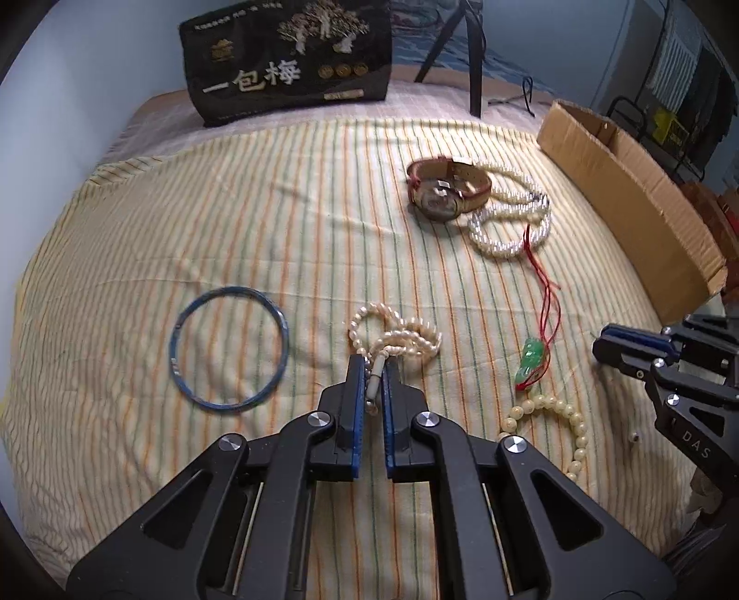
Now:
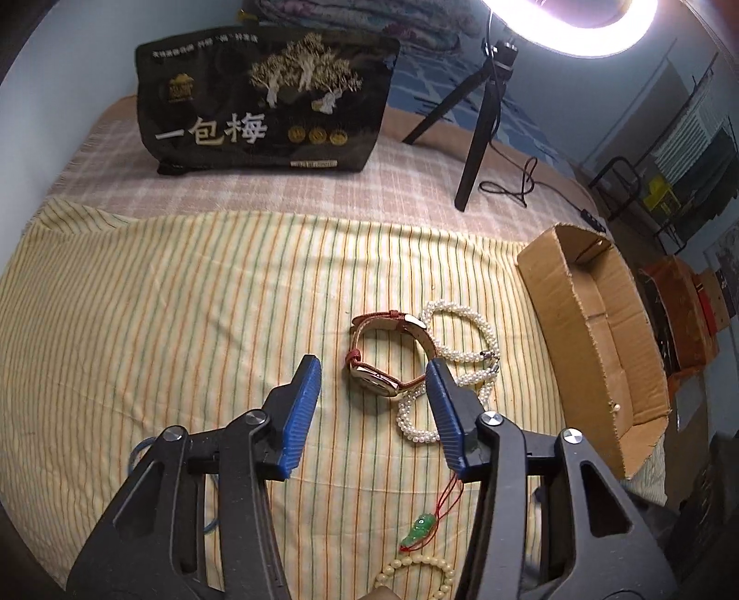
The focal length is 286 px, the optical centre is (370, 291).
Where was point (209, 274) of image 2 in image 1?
[270, 162]
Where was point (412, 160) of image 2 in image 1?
[425, 90]
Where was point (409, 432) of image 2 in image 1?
[486, 245]
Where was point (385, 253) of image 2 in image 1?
[421, 135]
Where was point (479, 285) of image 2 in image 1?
[509, 155]
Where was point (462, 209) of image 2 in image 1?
[478, 115]
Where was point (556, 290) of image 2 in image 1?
[576, 143]
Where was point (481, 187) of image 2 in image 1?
[491, 103]
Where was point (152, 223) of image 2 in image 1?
[209, 144]
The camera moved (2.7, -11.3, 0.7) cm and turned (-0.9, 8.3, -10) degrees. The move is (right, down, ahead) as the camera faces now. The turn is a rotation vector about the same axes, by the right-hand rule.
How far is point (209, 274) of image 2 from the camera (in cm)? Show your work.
Same point in image 1: (270, 162)
Lens distortion: too large to triangulate
Depth ≈ 18.7 cm
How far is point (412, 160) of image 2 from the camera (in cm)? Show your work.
Same point in image 1: (425, 90)
Lens distortion: too large to triangulate
Depth ≈ 32.5 cm
